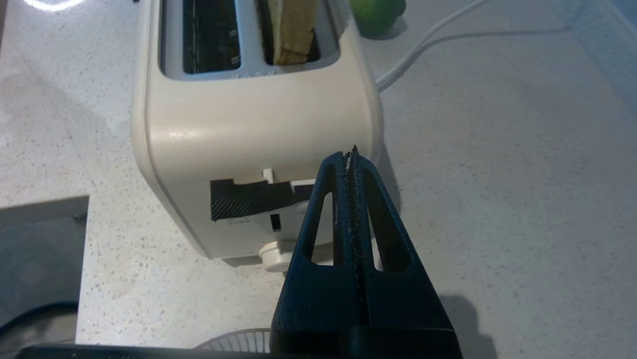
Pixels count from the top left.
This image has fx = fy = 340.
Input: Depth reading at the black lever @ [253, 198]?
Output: 15.9 cm
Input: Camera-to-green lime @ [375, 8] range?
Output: 39.4 cm
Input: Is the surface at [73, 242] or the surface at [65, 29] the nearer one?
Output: the surface at [65, 29]
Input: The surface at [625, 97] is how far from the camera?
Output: 40.7 cm
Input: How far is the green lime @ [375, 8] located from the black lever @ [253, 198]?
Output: 32.7 cm
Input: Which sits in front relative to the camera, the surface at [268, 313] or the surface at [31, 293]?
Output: the surface at [268, 313]
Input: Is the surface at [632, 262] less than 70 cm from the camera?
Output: yes
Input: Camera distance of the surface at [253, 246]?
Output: 24.4 cm
